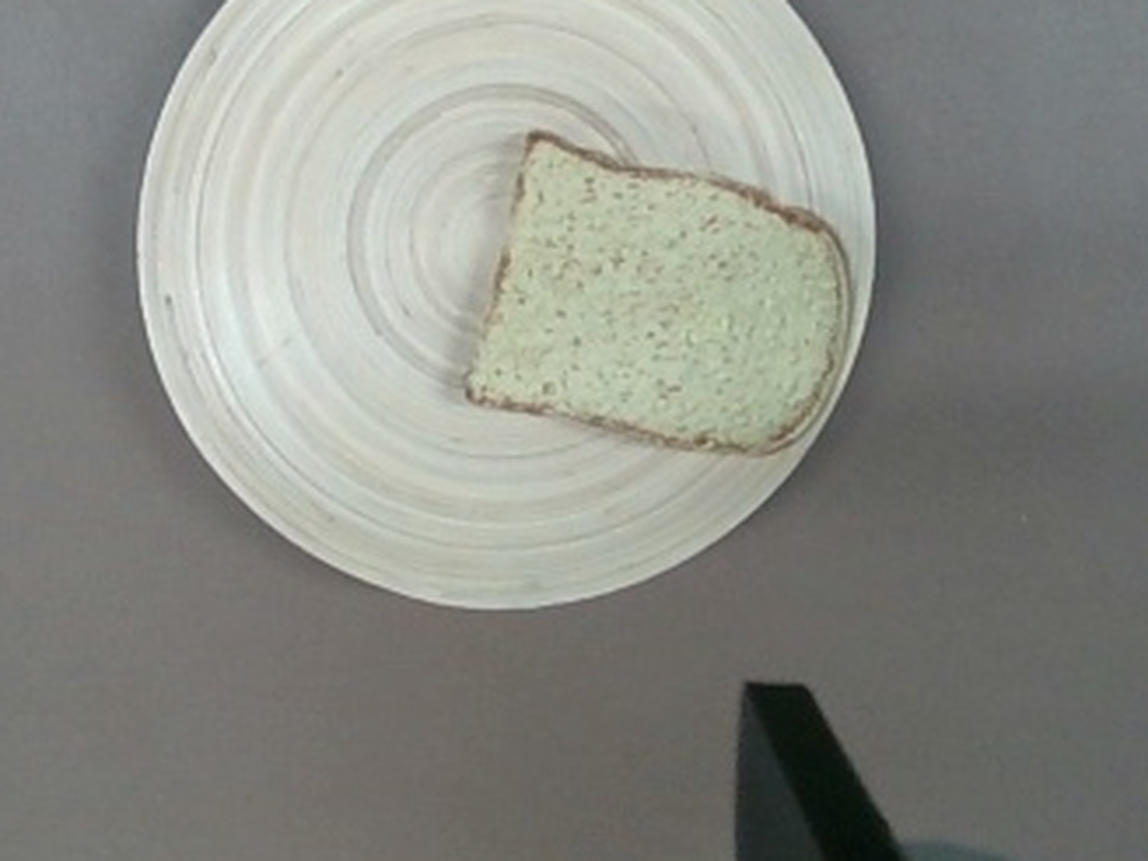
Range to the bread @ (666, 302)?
~55.6 cm.
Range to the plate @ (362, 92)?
~57.5 cm.
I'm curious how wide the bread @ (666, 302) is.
~14.2 cm.
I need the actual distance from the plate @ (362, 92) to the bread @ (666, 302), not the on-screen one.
~15.4 cm.
